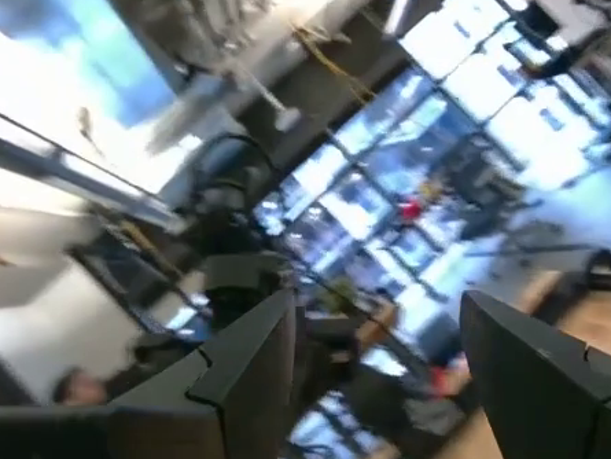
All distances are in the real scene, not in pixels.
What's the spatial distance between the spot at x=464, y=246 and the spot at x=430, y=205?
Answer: 53 cm
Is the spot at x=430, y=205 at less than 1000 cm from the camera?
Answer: Yes
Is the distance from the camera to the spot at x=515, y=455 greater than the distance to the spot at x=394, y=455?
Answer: No
